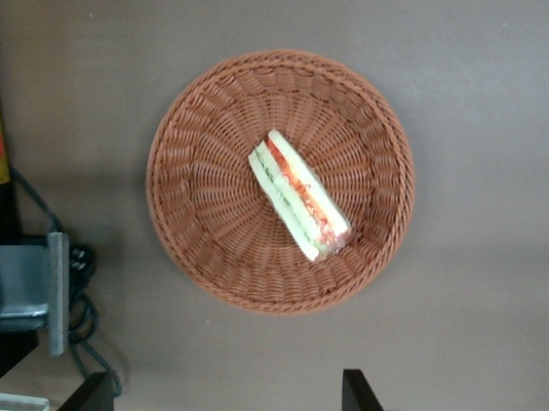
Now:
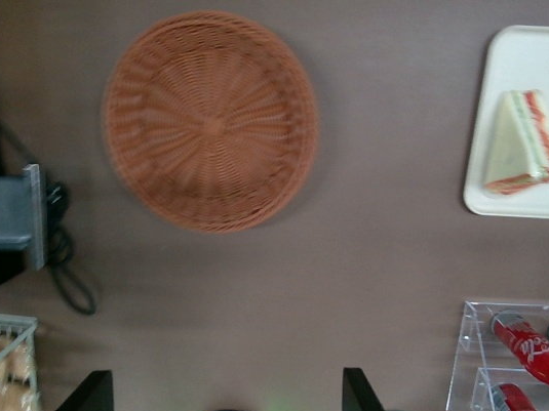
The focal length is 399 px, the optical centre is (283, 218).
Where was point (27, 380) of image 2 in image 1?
out of view
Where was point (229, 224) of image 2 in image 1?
[296, 306]
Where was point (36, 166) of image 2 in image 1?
[61, 234]
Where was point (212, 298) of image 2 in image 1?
[263, 382]
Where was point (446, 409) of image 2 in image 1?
out of view
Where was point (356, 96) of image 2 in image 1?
[454, 153]
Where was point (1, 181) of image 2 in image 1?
[16, 249]
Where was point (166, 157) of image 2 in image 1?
[218, 219]
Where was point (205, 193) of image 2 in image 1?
[262, 263]
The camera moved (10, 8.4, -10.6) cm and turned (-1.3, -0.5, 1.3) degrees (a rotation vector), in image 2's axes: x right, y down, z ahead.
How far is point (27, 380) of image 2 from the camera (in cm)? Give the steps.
Match in image 1: out of view, so can't triangulate
Depth by eye ~ 70.3 cm
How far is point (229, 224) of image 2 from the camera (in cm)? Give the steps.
Match in image 1: (296, 306)
Lens distortion: small
Corrected for the turn = (296, 306) rotated by (1.3, 0.5, -1.3) degrees = (301, 296)
Parallax in x = 301 - 229 = 72 px
Pixels from centre = 301 - 283 = 18 px
Depth = (focal length * move right - pixels from centre * move ahead) / parallax = (399 * 10 - 18 * (-10.6)) / 72 = (3990 - (-190.8)) / 72 = 4180.8 / 72 = 58.1 cm
